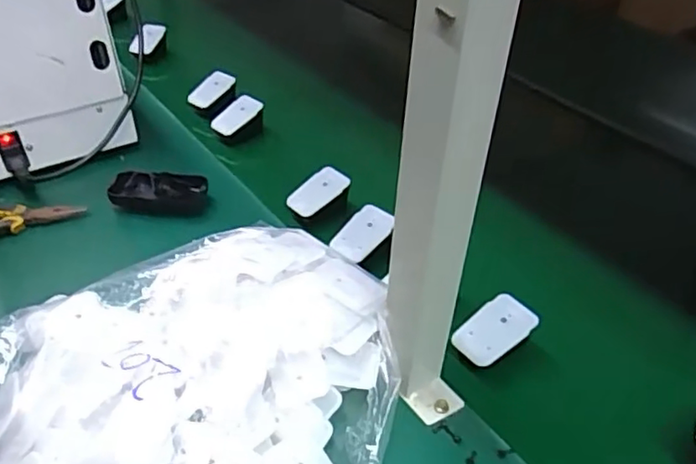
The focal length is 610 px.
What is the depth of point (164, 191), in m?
0.70
